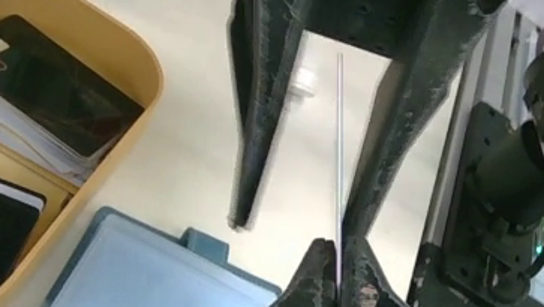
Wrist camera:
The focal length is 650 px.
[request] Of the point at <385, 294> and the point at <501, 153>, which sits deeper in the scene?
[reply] the point at <501, 153>
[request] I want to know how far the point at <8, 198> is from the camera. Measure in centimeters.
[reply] about 29.8 centimeters
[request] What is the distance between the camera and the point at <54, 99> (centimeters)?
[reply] about 33.4 centimeters
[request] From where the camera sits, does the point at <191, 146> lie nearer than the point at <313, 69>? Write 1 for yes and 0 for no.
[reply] 1
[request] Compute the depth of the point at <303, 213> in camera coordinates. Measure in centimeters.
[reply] about 39.5 centimeters
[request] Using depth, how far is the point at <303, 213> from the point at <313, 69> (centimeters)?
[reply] about 12.7 centimeters
